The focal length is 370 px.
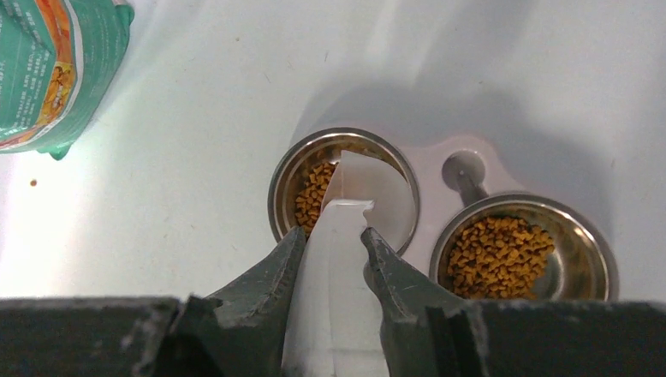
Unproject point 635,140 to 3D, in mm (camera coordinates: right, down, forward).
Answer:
(256, -40, 307)

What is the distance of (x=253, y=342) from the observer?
0.06 meters

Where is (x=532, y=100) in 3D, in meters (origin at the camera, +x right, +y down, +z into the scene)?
(0.178, -0.079, 0.328)

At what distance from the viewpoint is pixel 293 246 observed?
0.12 metres

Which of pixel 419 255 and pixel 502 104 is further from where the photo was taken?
pixel 502 104

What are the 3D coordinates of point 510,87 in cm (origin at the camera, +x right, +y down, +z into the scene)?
(16.1, -9.1, 33.3)

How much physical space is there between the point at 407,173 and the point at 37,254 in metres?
0.48

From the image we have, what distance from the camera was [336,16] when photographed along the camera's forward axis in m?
0.38

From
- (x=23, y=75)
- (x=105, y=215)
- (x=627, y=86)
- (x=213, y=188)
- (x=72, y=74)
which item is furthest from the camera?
(x=105, y=215)

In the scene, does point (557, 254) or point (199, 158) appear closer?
point (557, 254)

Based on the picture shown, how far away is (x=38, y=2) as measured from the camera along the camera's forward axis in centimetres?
29.7

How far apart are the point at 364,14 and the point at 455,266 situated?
10.12 inches

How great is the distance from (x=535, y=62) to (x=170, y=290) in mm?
440

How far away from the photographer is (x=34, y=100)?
0.30m

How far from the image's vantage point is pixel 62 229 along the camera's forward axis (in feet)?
1.50

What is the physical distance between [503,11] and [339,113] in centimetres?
17.8

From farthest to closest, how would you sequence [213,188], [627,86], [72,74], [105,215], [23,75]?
[105,215], [213,188], [72,74], [627,86], [23,75]

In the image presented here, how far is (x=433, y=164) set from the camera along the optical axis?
0.30 meters

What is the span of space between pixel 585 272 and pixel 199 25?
1.468ft

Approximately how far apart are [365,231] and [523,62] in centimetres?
28.4

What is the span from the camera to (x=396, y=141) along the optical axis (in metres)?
0.36

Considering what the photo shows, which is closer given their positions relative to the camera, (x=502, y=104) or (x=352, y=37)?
(x=502, y=104)

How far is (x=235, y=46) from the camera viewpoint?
1.324 feet
